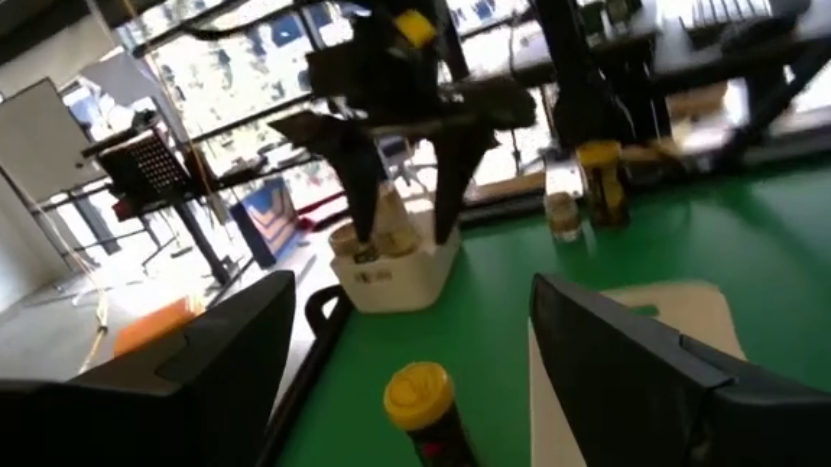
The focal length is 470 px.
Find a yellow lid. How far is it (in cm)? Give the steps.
Location: (421, 389)
Opposite edges: (389, 414), (447, 376)
Apparent size = sqrt((447 - 389)^2 + (414 - 376)^2) = 69 px
True size: about 4.7 cm
Distance from the camera = focal length * true size / apparent size = 470 * 4.7 / 69 = 32.0 cm
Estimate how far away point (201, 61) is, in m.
3.50
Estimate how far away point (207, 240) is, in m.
3.22
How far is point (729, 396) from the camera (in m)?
0.06
